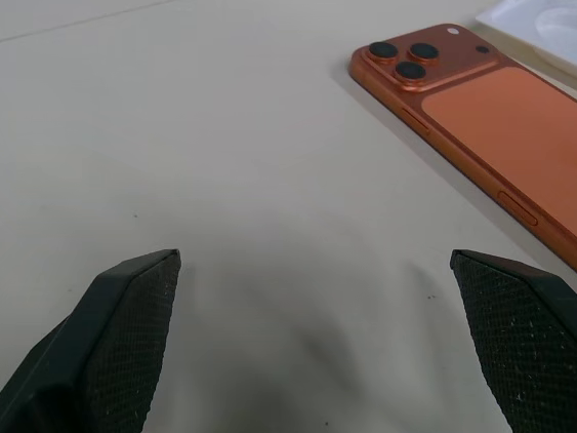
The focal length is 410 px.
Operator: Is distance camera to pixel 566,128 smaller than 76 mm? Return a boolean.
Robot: False
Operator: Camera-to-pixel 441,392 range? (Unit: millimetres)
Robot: 106 mm
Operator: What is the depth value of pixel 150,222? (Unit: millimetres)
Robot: 130 mm
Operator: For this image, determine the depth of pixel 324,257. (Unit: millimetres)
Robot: 129 mm
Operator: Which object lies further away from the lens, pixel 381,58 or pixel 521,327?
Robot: Pixel 381,58
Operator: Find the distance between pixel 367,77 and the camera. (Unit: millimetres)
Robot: 191 mm
